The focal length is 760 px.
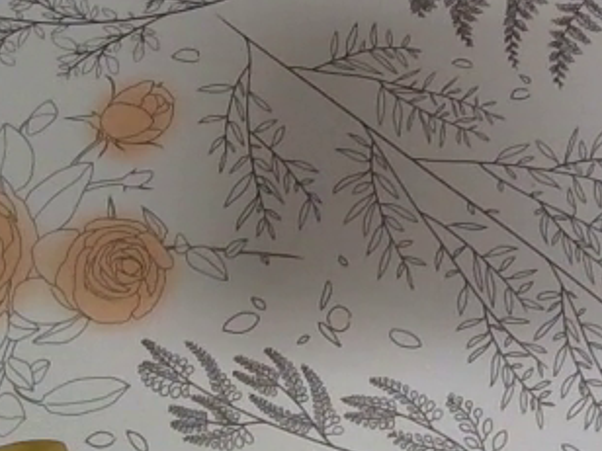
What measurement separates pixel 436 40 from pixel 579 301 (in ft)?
0.25

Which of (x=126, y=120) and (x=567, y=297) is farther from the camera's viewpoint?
(x=126, y=120)

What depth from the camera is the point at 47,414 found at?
19.1cm

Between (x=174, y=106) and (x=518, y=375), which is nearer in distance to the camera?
(x=518, y=375)

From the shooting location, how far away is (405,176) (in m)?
0.19

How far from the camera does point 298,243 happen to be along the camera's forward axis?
7.50 inches

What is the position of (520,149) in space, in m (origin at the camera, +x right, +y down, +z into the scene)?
(0.056, -0.019, 0.187)

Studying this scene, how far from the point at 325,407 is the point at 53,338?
0.224 feet

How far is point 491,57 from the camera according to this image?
0.630 ft

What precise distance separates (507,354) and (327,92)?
80 millimetres

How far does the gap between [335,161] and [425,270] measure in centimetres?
3.6

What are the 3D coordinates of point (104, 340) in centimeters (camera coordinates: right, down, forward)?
(-4.7, 2.8, 19.3)

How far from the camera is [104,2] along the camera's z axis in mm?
208

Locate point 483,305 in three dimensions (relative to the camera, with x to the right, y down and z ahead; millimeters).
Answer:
(45, 19, 182)

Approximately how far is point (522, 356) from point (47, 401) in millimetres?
114

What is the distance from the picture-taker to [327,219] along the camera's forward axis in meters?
0.19

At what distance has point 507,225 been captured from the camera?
0.18 meters

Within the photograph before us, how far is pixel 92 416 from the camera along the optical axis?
0.624 ft

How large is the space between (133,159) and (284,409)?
0.07 m

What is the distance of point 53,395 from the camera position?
0.19m
